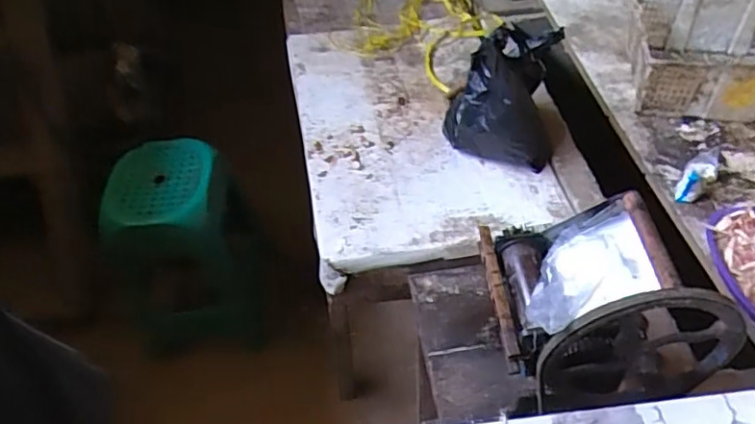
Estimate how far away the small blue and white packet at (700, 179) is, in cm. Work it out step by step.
Endpoints: (720, 153), (674, 199)
Actual span ≈ 13.6 cm
Span in pixels = √((720 - 674)² + (199 - 153)²) = 65 px
Focal length ≈ 610 px
Distance = focal length × actual span / span in pixels = 610 × 13.6 / 65 = 127.6 cm
